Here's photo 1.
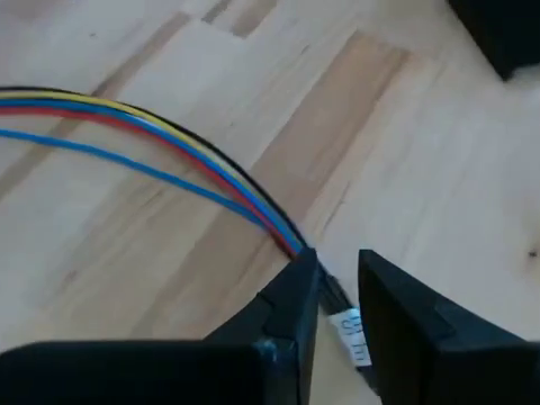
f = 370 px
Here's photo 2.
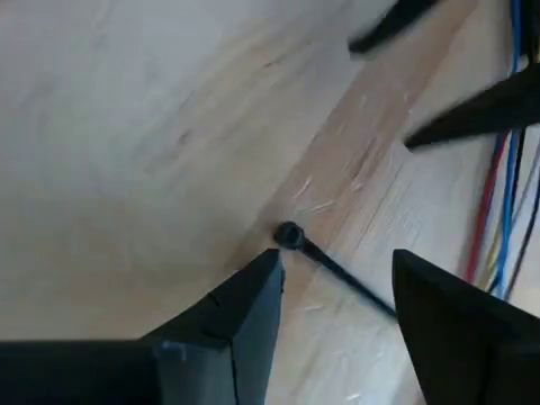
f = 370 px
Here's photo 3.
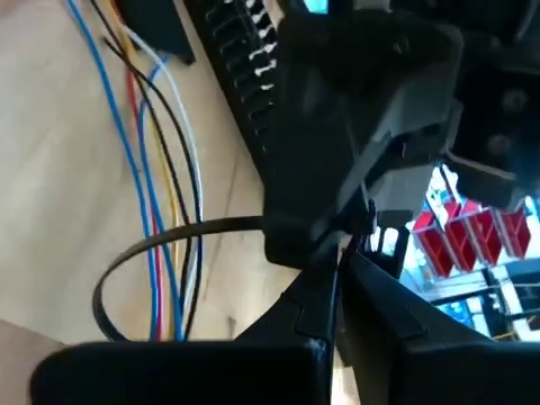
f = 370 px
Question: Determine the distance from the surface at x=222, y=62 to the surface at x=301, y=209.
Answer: 0.25 m

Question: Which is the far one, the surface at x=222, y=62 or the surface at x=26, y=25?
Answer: the surface at x=222, y=62

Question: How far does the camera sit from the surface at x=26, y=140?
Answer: 0.15 m

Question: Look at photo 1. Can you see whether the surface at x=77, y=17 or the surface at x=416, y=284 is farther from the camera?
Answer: the surface at x=77, y=17

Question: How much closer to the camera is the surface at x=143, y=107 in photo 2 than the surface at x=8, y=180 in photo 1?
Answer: 0.06 m

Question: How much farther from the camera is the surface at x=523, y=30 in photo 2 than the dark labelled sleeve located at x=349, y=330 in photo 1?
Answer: 0.08 m

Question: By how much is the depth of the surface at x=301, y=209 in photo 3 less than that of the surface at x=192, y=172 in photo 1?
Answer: 0.07 m

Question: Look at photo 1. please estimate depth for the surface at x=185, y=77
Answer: 0.17 m

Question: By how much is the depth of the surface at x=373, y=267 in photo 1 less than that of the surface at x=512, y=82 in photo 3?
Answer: 0.04 m

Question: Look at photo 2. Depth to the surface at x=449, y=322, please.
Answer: 0.07 m

